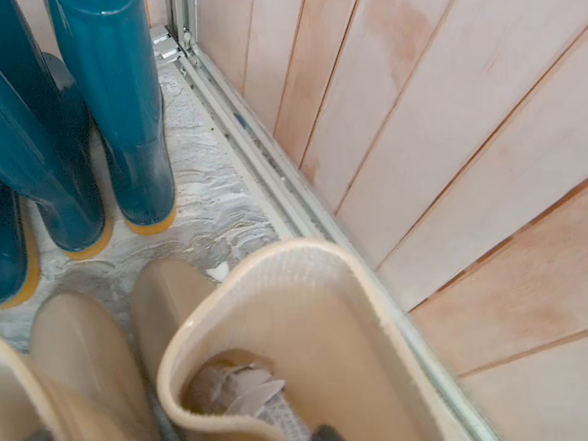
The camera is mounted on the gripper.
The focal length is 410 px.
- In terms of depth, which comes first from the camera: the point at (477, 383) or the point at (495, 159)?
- The point at (495, 159).
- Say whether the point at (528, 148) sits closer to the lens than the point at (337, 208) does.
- Yes.
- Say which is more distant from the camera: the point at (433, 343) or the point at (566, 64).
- The point at (433, 343).
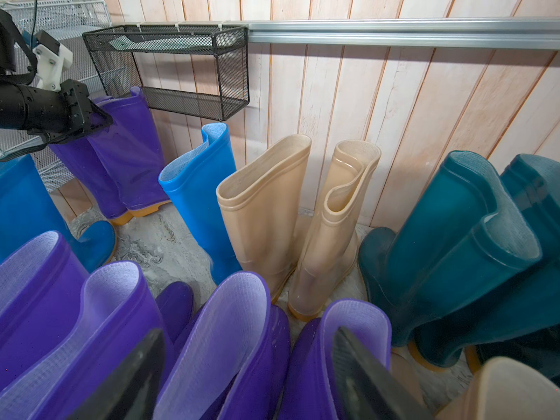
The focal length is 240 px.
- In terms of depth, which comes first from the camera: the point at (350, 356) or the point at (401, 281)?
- The point at (350, 356).
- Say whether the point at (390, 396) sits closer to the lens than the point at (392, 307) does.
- Yes.
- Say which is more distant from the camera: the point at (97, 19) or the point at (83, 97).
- The point at (97, 19).
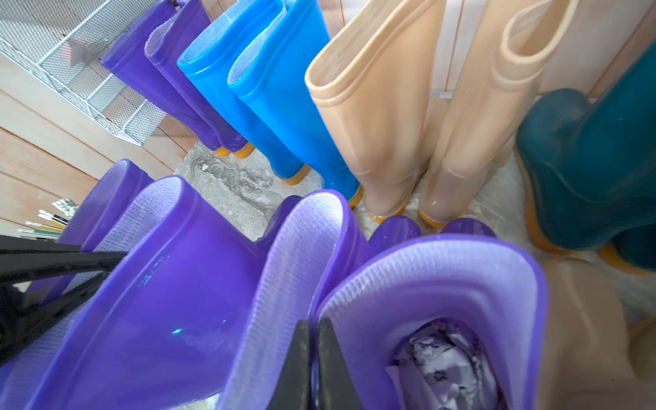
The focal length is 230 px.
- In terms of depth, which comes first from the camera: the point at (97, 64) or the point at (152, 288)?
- The point at (152, 288).
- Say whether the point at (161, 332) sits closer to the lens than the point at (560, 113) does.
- Yes.
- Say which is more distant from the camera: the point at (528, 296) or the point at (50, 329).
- The point at (50, 329).
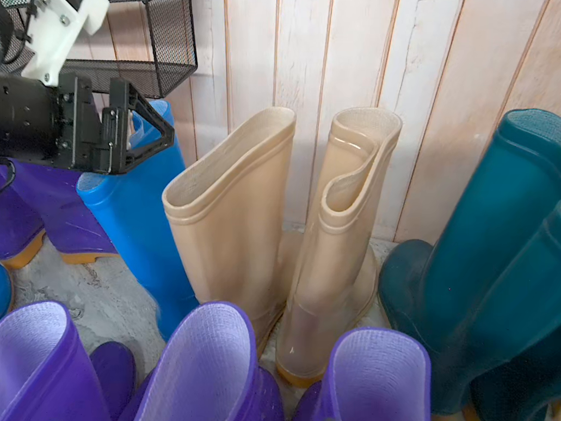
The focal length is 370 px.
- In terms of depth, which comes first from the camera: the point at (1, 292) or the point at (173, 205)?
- The point at (173, 205).
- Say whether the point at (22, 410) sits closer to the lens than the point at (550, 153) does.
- Yes.
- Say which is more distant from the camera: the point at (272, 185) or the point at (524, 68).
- The point at (524, 68).
